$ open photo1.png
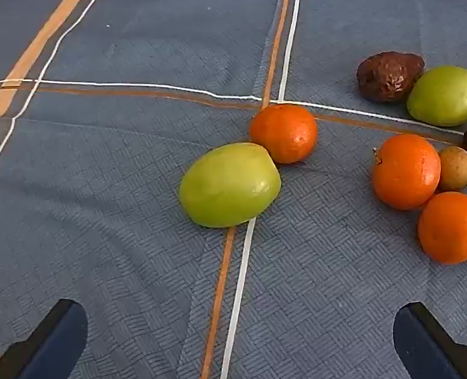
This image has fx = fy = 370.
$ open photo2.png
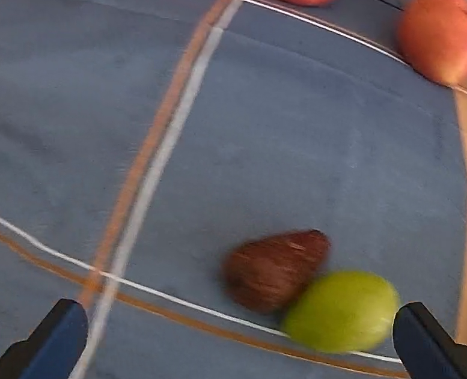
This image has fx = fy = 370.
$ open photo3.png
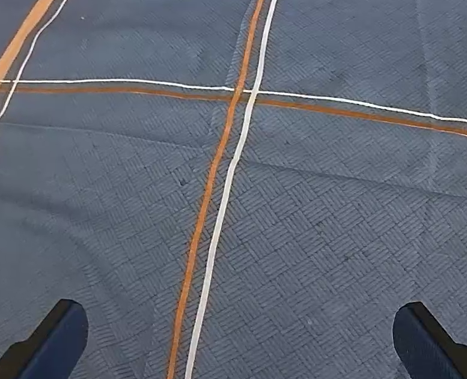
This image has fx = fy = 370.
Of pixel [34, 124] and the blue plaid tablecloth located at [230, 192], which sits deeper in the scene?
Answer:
pixel [34, 124]
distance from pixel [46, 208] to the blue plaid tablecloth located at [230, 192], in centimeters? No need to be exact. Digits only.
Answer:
11
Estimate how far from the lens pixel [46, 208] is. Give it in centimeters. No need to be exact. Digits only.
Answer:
20
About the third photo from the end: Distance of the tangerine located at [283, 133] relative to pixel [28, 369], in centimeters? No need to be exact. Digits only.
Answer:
15
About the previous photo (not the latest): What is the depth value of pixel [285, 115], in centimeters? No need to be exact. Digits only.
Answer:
21
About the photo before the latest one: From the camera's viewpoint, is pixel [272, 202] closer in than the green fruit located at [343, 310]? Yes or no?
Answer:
No.
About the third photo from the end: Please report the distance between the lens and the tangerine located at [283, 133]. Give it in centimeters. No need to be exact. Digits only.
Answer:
18
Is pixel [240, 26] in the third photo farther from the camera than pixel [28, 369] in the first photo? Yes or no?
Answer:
Yes.
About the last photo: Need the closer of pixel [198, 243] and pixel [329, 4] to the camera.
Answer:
pixel [198, 243]
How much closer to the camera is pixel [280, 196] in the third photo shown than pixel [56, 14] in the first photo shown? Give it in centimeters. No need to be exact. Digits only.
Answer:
13
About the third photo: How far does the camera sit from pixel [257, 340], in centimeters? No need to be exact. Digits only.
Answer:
15
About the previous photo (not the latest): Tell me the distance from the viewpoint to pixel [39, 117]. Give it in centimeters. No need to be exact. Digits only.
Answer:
19
